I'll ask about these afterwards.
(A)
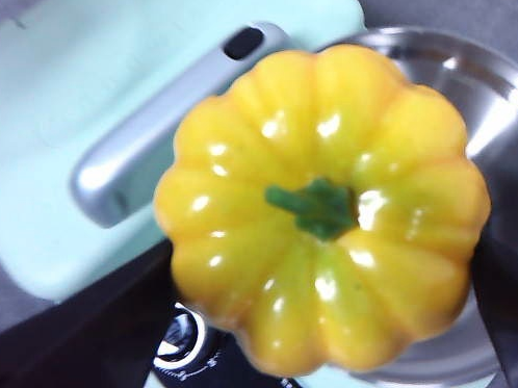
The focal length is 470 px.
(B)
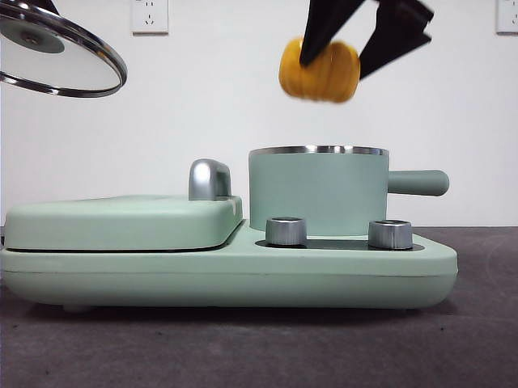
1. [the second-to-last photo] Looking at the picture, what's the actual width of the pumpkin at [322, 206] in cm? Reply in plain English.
Close to 7.1 centimeters.
